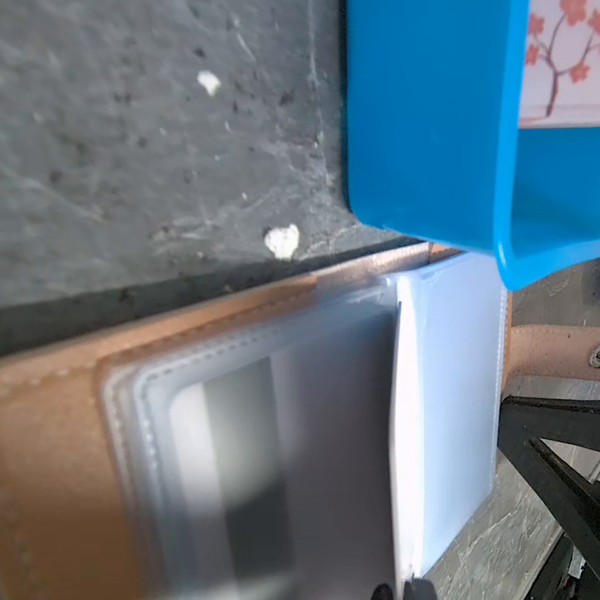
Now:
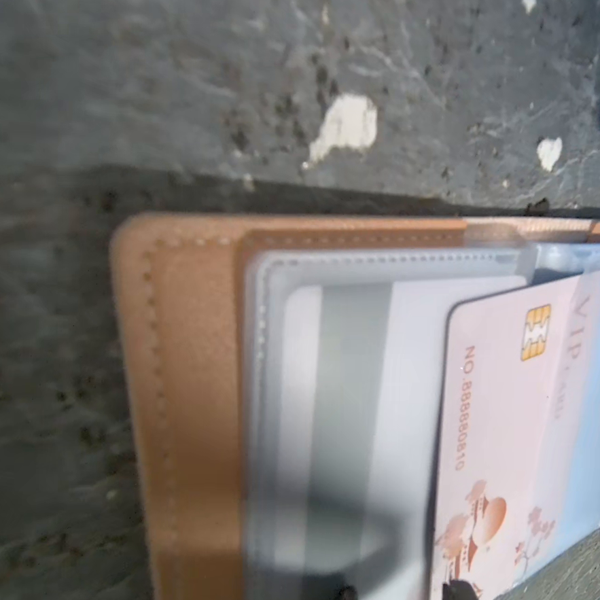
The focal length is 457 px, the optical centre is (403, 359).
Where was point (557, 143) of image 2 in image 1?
[291, 231]
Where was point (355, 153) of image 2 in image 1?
out of view
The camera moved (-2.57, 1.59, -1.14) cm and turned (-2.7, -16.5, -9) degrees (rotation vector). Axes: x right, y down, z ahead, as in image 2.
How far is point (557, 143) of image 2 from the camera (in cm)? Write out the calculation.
In image 1: (291, 231)
Lens distortion: small, but non-square pixels can throw off triangulation
Depth ~ 10.1 cm
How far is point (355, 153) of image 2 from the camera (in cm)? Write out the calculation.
In image 1: out of view, so can't triangulate
Depth ~ 7.3 cm
